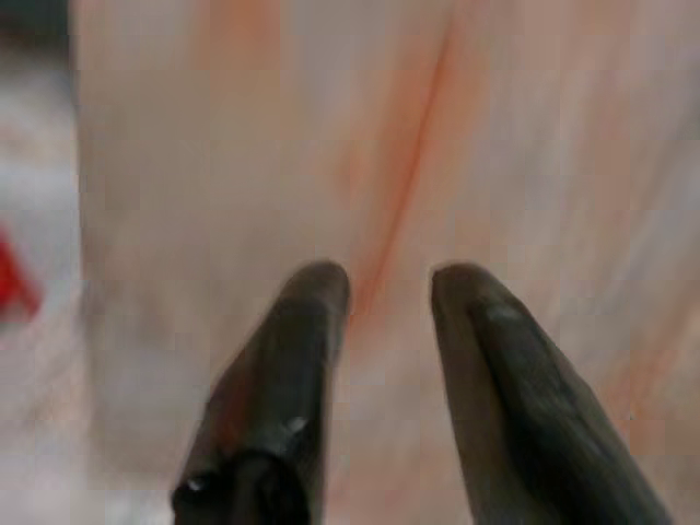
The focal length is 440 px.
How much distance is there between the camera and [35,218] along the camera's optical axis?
89.8 centimetres

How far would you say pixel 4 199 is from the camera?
0.890 meters

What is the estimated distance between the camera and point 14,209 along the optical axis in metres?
0.891

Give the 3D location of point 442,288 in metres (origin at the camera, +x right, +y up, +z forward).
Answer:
(0.019, -0.006, 0.090)

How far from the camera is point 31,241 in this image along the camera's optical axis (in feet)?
2.873

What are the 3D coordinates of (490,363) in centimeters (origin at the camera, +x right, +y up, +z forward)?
(2.0, -1.5, 6.3)

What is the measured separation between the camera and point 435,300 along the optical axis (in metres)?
0.092

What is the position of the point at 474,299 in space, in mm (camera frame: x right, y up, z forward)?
(22, -7, 77)

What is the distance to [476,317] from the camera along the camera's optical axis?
7.2cm

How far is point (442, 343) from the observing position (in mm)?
82

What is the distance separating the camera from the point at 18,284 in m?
0.820

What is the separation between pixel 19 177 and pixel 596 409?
1.144m

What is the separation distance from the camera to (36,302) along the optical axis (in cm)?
83.0
